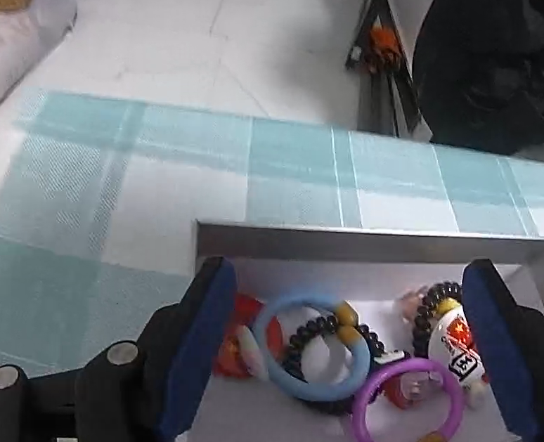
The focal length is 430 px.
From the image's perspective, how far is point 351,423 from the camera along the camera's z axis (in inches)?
7.09

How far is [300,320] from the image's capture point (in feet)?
0.69

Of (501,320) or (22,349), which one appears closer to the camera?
(501,320)

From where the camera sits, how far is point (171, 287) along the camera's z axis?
20.9 centimetres

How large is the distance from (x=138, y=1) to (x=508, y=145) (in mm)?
1080

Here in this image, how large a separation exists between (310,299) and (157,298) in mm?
74

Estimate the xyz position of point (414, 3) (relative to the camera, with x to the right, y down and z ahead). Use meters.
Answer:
(0.381, -0.599, 1.039)

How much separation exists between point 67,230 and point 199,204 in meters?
0.08

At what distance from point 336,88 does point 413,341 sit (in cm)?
93.0

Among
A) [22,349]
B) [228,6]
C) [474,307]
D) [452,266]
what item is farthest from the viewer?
[228,6]

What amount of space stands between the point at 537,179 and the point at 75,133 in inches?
13.94

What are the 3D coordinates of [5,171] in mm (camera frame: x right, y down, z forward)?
(-159, -22, 219)

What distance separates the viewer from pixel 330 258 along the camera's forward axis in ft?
0.61

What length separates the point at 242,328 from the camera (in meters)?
0.19

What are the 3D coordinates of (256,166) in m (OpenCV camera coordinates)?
(-0.010, -0.033, 0.267)

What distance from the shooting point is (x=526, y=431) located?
0.198 ft

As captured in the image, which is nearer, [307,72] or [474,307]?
[474,307]

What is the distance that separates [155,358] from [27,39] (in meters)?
0.96

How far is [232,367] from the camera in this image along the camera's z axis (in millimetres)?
183

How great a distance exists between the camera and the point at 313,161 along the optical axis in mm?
280

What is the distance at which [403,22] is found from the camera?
111.8 cm

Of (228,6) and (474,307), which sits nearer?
(474,307)

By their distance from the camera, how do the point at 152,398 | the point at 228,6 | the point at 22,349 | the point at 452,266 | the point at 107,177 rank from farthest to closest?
the point at 228,6
the point at 107,177
the point at 452,266
the point at 22,349
the point at 152,398
